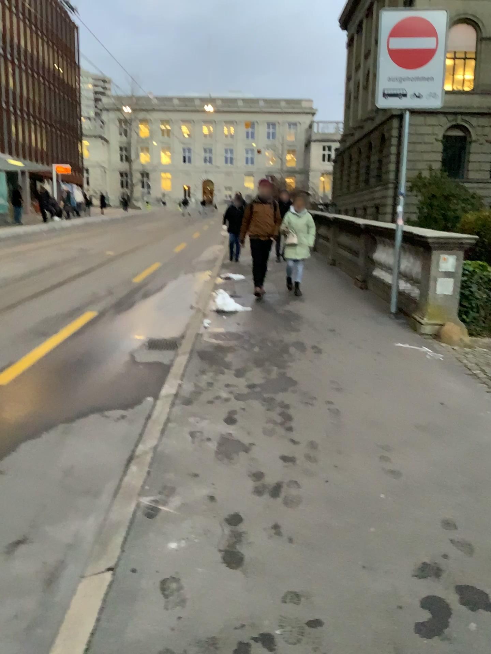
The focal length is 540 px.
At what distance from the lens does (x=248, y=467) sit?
3.10 m

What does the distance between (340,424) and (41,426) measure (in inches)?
82.6

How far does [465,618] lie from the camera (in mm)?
1967

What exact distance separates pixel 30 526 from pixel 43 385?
2.06 meters

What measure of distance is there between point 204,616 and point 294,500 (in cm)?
87

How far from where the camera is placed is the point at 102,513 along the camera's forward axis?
277 cm

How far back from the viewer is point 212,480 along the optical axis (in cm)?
297

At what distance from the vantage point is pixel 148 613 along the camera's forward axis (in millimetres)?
2018

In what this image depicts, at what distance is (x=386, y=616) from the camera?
6.52 ft

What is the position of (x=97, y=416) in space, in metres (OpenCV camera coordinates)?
(-1.09, 0.72, 4.05)

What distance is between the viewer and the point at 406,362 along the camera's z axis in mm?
4984

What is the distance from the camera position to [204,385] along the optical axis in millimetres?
4441

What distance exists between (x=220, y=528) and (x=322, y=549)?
0.48 metres

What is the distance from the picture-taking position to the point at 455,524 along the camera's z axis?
8.27ft

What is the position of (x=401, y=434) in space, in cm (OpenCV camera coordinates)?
(101, 74, 349)

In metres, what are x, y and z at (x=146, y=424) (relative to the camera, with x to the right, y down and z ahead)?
(-0.70, 0.74, 3.87)

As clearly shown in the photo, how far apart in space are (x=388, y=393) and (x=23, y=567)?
2.81 meters
